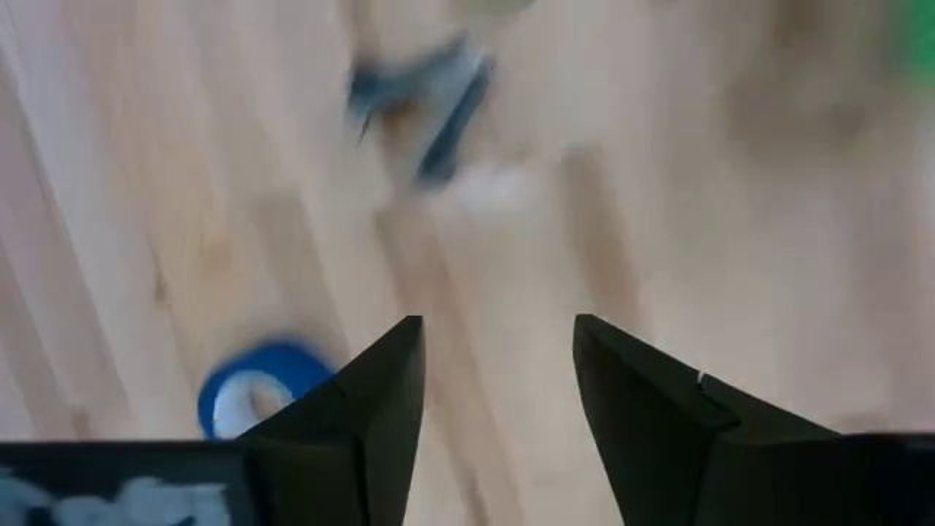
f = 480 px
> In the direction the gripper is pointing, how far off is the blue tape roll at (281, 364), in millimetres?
96 millimetres
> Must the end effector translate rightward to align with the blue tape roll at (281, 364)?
no
